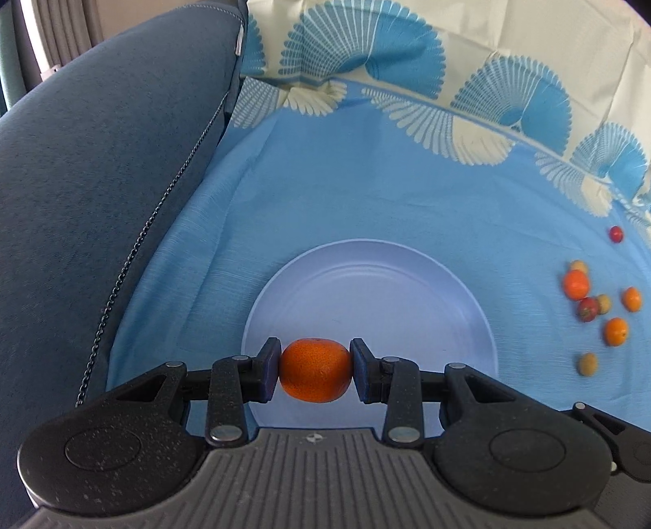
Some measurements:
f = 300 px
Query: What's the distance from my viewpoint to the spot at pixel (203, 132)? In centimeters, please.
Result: Looks like 30.0 centimeters.
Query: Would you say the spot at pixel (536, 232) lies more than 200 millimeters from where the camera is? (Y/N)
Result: Y.
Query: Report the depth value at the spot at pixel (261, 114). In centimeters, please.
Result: It's about 36.2 centimeters away.
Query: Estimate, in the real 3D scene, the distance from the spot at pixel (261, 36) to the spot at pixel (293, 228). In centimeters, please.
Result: It comes to 30.9 centimeters.
